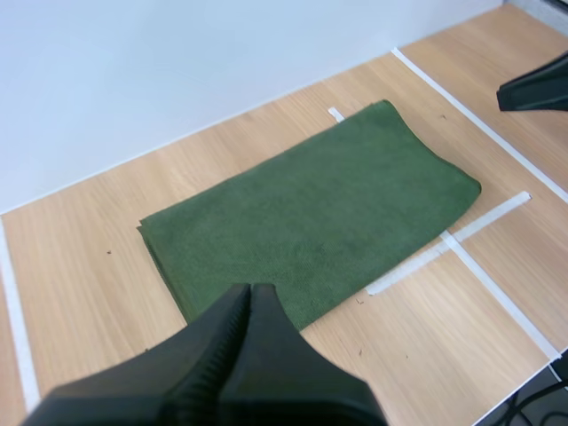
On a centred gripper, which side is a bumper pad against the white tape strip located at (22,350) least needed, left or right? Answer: right
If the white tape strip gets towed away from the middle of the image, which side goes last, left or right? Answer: right
